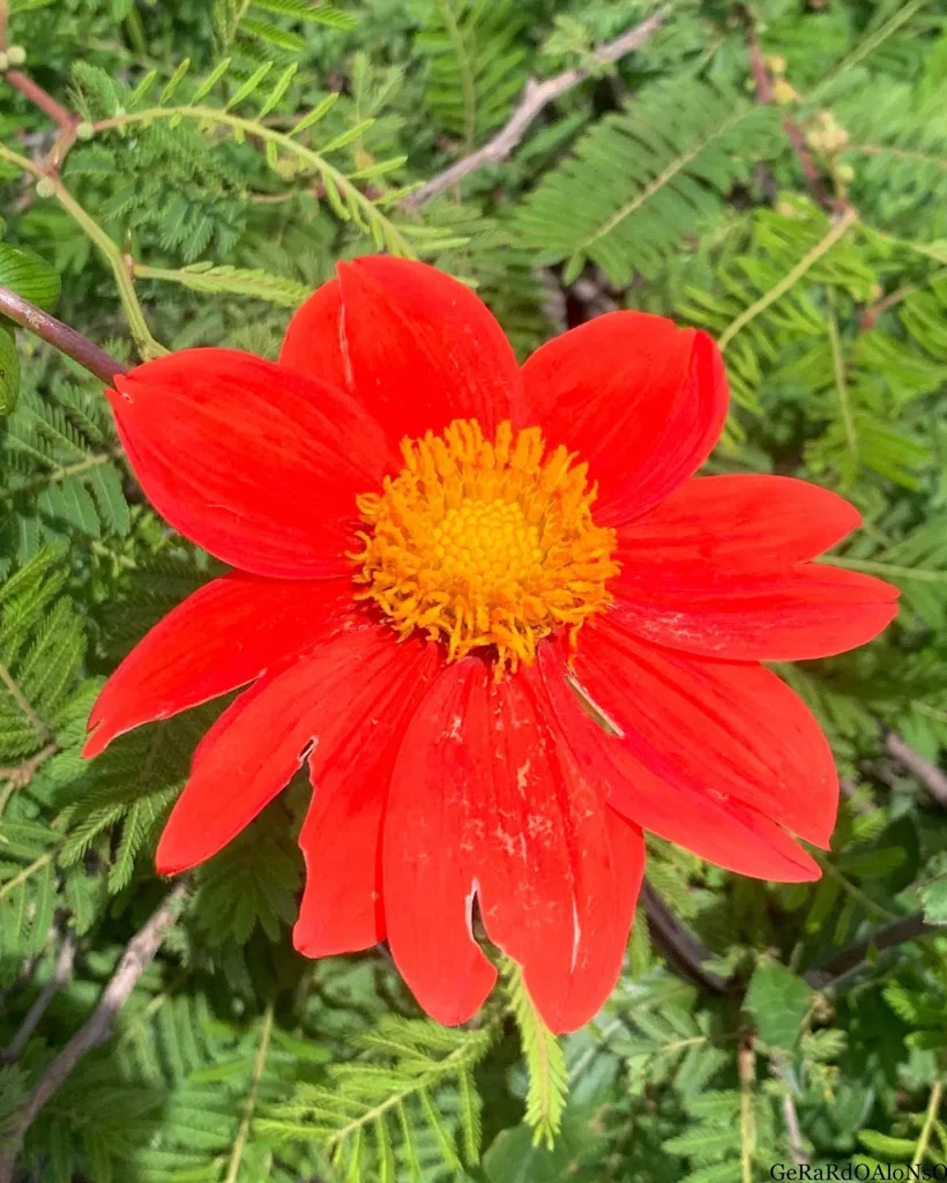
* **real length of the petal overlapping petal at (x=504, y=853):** 3.3cm.
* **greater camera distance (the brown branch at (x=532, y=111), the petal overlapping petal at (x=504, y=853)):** The brown branch.
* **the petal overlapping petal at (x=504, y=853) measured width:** 2.3cm.
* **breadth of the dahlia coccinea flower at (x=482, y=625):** 7.6cm.
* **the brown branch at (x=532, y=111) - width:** 0.4cm.
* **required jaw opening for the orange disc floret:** 2.4cm.
